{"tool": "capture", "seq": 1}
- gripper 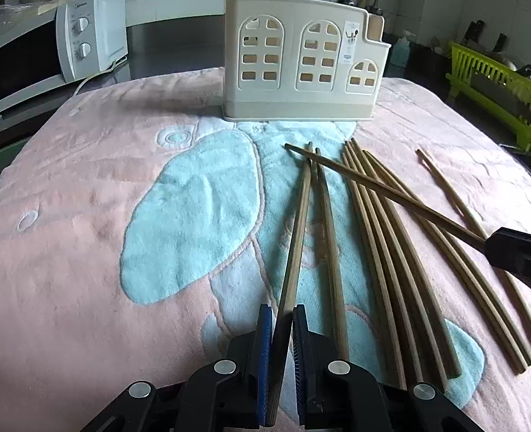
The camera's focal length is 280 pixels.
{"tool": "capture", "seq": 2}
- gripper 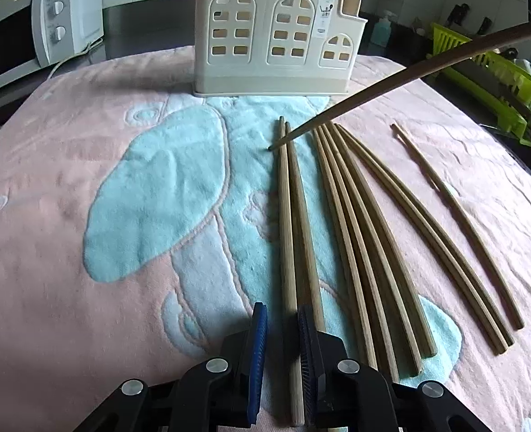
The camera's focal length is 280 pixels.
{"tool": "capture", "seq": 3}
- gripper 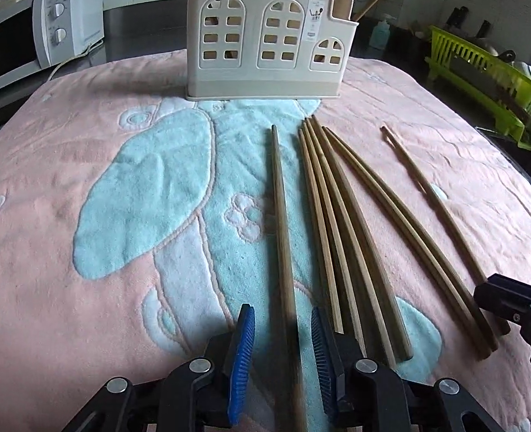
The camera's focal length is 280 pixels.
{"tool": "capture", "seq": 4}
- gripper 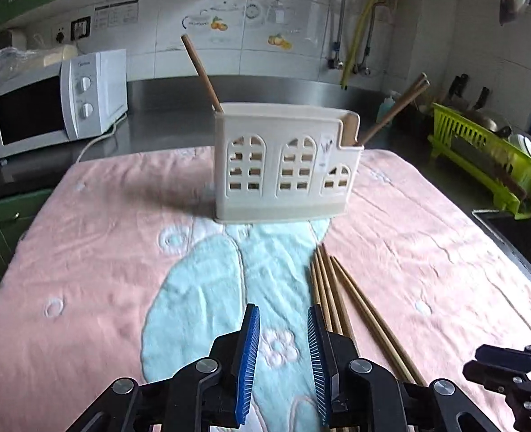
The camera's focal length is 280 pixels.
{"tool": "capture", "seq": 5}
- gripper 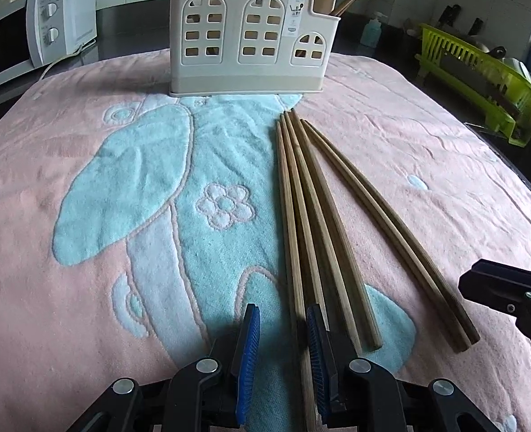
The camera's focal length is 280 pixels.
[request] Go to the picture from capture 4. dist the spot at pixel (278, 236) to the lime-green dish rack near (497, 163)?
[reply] 25.6 inches
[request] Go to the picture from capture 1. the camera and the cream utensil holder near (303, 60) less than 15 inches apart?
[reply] yes
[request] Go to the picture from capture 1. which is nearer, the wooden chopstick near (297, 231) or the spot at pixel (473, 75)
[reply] the wooden chopstick near (297, 231)
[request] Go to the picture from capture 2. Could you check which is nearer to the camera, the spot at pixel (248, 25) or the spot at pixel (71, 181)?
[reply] the spot at pixel (71, 181)
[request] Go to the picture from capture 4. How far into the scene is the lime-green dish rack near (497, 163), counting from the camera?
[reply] 21.1 inches
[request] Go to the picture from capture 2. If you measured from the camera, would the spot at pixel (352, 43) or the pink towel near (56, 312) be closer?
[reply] the pink towel near (56, 312)
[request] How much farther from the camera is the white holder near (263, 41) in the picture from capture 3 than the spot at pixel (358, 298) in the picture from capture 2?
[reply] 4.8 inches
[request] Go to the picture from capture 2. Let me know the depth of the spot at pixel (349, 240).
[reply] 6.1 inches
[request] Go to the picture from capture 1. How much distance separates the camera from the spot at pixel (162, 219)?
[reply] 7.1 inches
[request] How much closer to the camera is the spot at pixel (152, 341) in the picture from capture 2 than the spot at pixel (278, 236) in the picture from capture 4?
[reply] 9.1 inches
